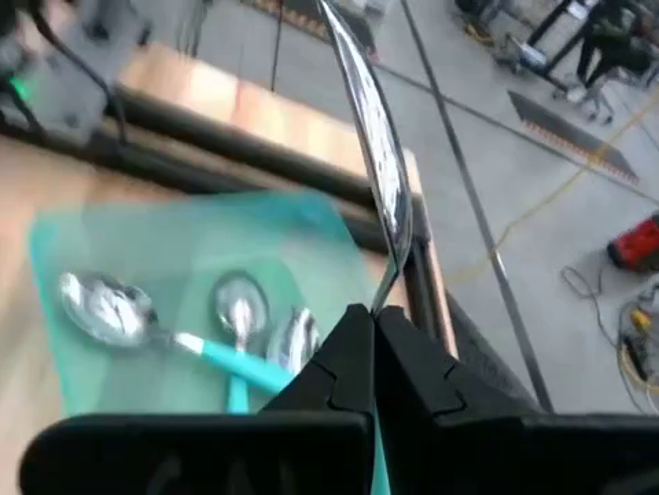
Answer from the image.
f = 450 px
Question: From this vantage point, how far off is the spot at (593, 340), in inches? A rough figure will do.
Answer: 84

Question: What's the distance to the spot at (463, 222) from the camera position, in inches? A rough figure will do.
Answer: 87

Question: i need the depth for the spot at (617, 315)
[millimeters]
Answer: 2383

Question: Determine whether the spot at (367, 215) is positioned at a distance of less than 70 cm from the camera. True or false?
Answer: true

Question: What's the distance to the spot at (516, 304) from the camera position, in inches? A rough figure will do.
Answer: 79

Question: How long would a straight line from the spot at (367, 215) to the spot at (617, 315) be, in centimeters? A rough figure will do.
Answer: 251

